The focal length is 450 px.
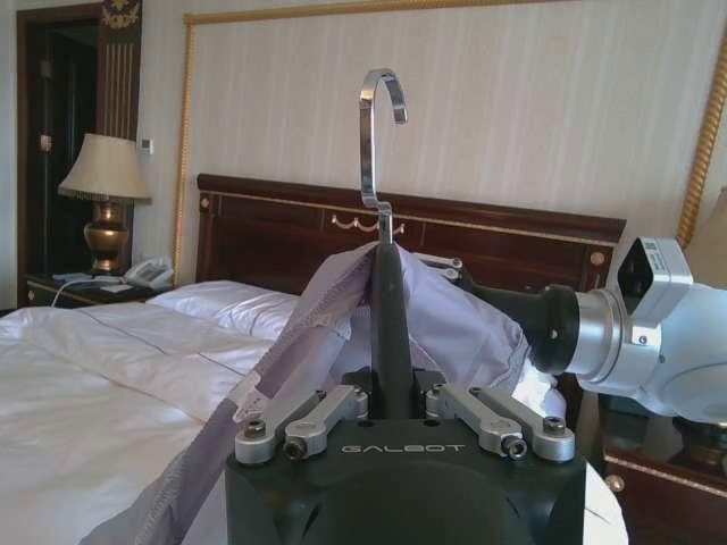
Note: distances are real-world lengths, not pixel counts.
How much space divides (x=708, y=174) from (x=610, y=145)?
1.031 ft

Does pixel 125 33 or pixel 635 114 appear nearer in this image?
pixel 635 114

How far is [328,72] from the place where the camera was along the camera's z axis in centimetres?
204.4

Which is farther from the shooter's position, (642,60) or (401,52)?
(401,52)

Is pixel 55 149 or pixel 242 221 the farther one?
pixel 55 149

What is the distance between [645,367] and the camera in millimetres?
316

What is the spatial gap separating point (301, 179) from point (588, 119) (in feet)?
4.085

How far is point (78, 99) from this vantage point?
3225 mm

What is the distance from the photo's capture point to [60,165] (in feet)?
10.557

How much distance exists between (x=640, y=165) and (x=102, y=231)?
250.8 cm

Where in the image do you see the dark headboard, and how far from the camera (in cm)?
(477,234), 178.9 cm

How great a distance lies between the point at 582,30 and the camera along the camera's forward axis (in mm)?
1608

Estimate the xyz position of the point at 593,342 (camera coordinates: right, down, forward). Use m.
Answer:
(0.163, 0.046, 0.319)

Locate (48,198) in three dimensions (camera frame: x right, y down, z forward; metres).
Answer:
(-2.293, -0.582, 3.206)

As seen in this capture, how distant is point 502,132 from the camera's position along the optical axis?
1.755m

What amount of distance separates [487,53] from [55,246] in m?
3.239

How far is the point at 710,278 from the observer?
127.7cm

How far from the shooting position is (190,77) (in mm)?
2381
